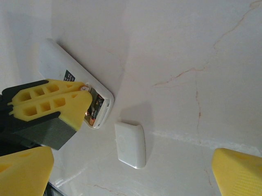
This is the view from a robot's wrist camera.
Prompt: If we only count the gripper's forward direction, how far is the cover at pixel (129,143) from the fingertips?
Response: approximately 6.0 cm

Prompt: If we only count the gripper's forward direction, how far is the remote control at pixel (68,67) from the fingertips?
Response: approximately 11.7 cm

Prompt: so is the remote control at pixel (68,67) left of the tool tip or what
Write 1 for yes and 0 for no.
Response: 1

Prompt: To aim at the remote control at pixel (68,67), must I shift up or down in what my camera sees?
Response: up

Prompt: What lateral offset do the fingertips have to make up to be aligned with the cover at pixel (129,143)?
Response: left by 0.2 cm

